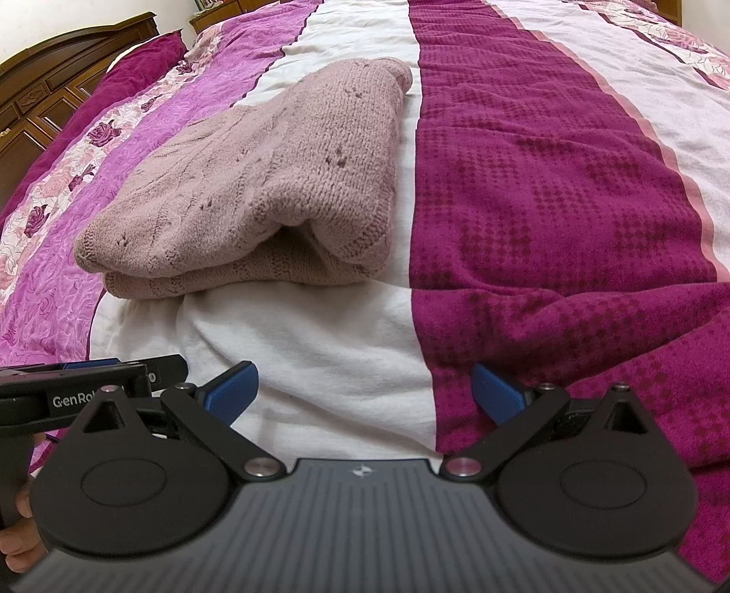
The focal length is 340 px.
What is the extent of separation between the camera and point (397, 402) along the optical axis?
0.139 meters

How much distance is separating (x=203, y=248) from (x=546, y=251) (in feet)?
0.570

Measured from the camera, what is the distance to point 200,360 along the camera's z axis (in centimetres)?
18.0

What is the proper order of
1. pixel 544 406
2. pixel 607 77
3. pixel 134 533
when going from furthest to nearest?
pixel 607 77, pixel 544 406, pixel 134 533

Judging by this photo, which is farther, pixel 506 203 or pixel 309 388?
pixel 506 203

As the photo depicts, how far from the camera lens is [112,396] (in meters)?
0.068

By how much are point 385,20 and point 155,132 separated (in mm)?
519

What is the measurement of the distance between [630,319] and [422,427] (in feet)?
0.337

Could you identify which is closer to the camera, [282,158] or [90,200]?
[282,158]

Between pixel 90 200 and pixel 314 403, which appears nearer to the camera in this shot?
pixel 314 403

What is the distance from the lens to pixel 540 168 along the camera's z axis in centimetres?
18.5

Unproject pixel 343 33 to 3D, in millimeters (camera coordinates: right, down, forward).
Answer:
(-43, -521, 570)

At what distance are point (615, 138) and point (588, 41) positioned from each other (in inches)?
11.52

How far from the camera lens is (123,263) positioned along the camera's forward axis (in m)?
0.173

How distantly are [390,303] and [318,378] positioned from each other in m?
0.049

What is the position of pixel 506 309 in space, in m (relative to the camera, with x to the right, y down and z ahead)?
(0.061, 0.011, 0.137)

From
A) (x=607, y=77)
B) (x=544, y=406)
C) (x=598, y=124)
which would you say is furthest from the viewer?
(x=607, y=77)

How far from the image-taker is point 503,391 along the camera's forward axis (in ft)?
0.328

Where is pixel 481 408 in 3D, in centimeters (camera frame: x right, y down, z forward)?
(4.9, 5.2, 13.0)

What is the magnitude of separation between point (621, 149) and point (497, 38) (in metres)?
0.307

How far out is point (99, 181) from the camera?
1.634 ft

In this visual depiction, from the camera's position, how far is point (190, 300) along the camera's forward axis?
197 mm

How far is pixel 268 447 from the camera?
0.467 feet
